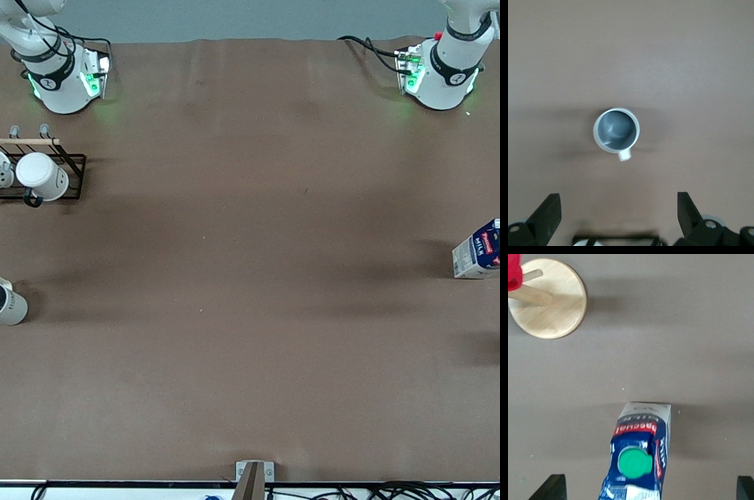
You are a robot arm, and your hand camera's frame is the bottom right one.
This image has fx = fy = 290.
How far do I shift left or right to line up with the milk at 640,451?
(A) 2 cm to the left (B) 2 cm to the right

A

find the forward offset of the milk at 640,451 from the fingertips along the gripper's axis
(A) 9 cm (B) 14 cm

B

